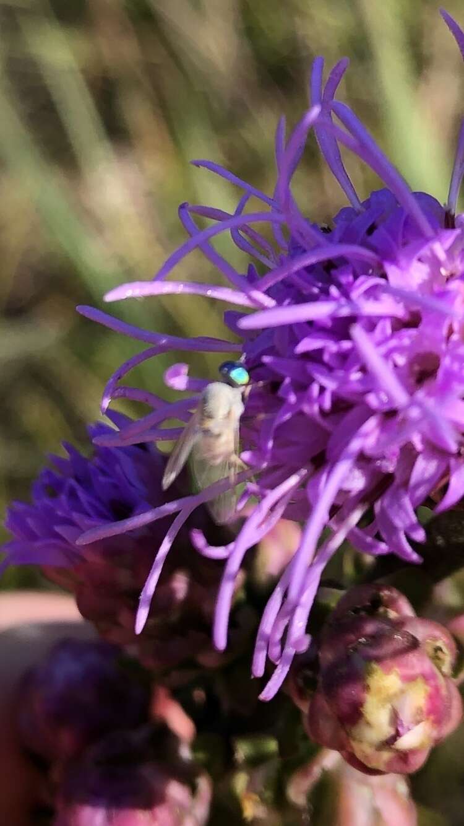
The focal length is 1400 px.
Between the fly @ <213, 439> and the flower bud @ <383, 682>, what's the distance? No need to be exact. Roughly 2 cm in a straight line.
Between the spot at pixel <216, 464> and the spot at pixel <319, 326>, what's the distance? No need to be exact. Roughly 1 cm in a straight line.
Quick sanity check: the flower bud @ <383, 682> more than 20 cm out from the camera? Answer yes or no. No
